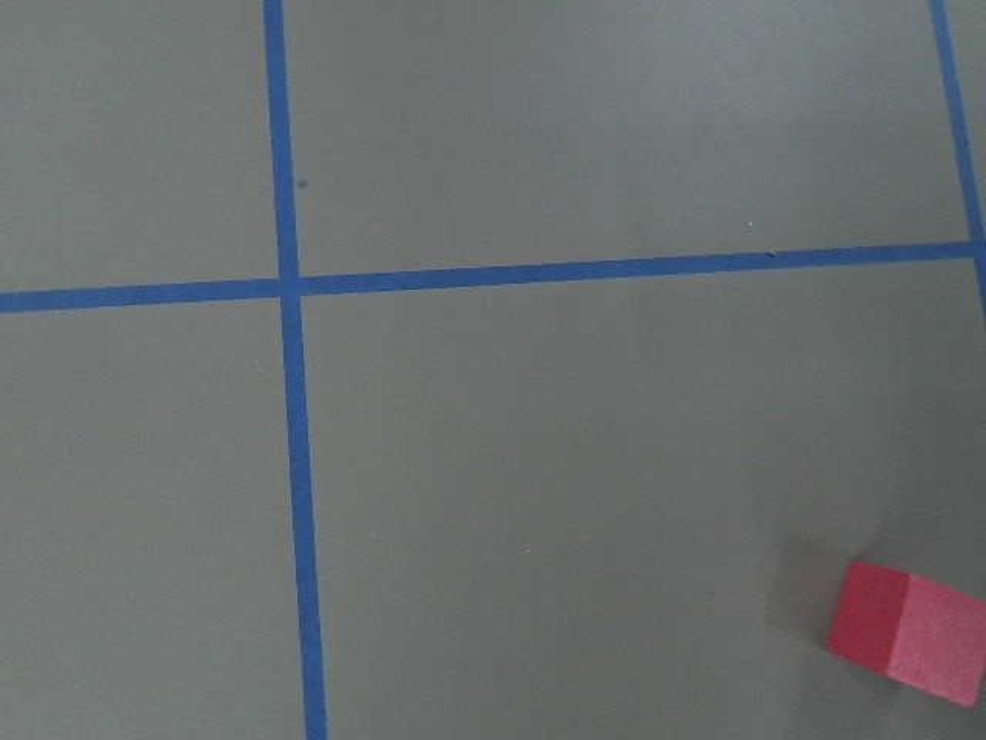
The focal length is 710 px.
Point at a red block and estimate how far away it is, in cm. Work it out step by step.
Pixel: (909, 628)
Edge pixels: (896, 678), (932, 582)
Apparent size = √((932 − 896)² + (678 − 582)²) = 103 px
Real size ≈ 5.0 cm
Distance = focal length × real size ÷ apparent size = 710 × 5.0 ÷ 103 = 34.5 cm
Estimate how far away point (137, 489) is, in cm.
35.2
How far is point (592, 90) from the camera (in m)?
0.407
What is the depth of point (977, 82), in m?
0.441
